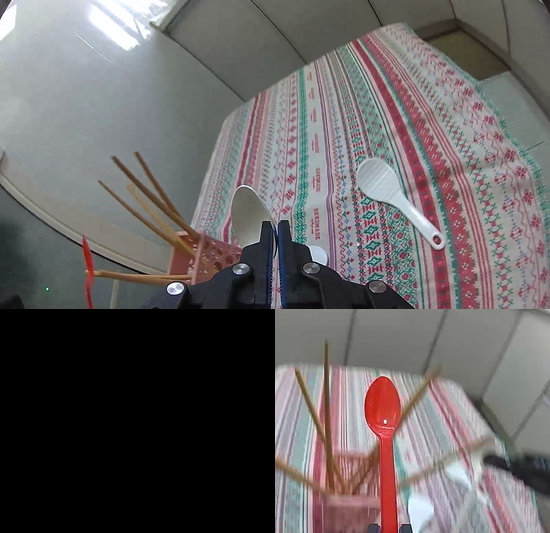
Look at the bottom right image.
**Please tell me the depth of the spot at 347,385 as seen from the camera. (Unit: inches) Format: JSON**
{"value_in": 24.3}

**How far is the spot at 488,412 located from the spot at 347,385? (Unit: inches) Format: JSON**
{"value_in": 38.0}

**I'm trying to tell which is farther from the camera, the spot at 464,357 or the spot at 309,408. Format: JSON**
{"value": "spot at 464,357"}

**Depth of the spot at 477,310 from the viewer? (Unit: inches) Format: JSON**
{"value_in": 41.8}

**the depth at the spot at 278,447? (Unit: inches) Format: JSON**
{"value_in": 15.0}

**Which is closer to the camera if you compare the spot at 488,412 and the spot at 363,366? Format: JSON**
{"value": "spot at 363,366"}

